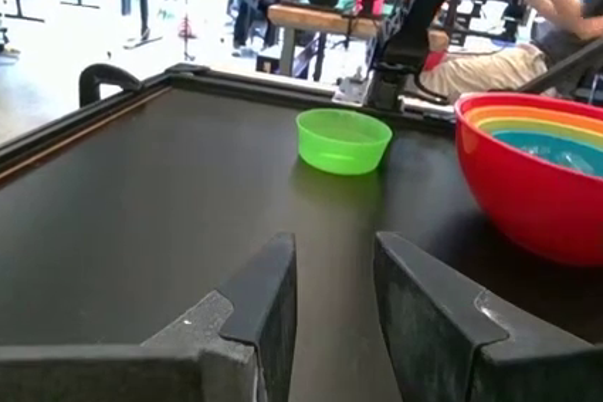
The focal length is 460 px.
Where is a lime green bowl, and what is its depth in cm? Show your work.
Position in the image: (336, 151)
Edges: (298, 142), (388, 142)
Size in pixels = 388 - 298 = 90 px
Physical size ≈ 10.5 cm
Depth = focal length × physical size / size in pixels = 460 × 10.5 / 90 = 53.7 cm
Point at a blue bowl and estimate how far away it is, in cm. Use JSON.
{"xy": [573, 155], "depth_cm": 48.1}
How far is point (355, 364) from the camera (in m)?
0.28
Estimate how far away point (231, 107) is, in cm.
75.8
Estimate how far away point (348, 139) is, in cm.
62.3
